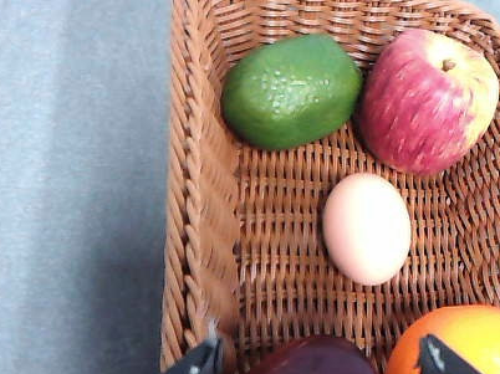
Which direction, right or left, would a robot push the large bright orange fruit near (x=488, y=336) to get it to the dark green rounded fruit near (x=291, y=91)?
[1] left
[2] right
1

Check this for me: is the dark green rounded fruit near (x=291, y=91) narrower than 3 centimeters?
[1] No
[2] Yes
1

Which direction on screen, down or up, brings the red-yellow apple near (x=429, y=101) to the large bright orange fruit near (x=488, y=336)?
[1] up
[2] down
2

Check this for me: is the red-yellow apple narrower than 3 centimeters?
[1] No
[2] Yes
1

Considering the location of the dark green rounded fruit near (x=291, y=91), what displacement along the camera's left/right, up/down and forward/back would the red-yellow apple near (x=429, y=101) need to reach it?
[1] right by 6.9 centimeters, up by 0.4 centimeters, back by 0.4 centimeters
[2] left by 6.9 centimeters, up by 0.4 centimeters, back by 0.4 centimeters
2

